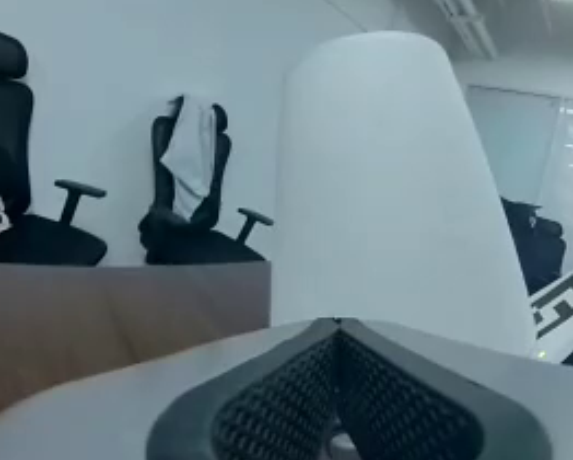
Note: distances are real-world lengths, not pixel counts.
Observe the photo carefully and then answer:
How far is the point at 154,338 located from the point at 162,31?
1581 millimetres

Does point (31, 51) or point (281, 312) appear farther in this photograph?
point (31, 51)

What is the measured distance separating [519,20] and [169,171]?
12.941ft

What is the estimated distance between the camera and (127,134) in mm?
1583

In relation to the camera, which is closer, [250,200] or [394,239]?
[394,239]

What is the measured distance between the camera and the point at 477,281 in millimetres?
150

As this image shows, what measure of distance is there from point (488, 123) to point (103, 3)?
3.60 metres

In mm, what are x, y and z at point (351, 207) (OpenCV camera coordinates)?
(32, -11, 162)

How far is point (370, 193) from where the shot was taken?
16.1 centimetres

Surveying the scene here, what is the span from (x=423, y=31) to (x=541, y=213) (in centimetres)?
223.7

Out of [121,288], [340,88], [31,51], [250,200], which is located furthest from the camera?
[250,200]

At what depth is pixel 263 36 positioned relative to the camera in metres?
1.80

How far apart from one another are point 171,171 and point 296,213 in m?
1.56

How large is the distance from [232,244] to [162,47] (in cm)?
111.1

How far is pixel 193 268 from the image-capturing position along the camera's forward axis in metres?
0.72

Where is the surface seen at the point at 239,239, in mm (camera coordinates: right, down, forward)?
(-270, 59, 1932)

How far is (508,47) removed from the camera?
2.82 m

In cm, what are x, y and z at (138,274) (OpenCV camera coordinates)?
(-27.8, 9.0, 62.4)

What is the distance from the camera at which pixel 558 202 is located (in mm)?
2599

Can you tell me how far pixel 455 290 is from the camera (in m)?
0.15

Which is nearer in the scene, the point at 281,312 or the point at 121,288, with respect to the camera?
the point at 281,312

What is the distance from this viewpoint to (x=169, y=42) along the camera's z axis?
1.51 m

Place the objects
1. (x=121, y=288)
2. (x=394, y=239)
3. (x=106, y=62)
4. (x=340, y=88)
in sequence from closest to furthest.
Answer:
(x=394, y=239) < (x=340, y=88) < (x=121, y=288) < (x=106, y=62)
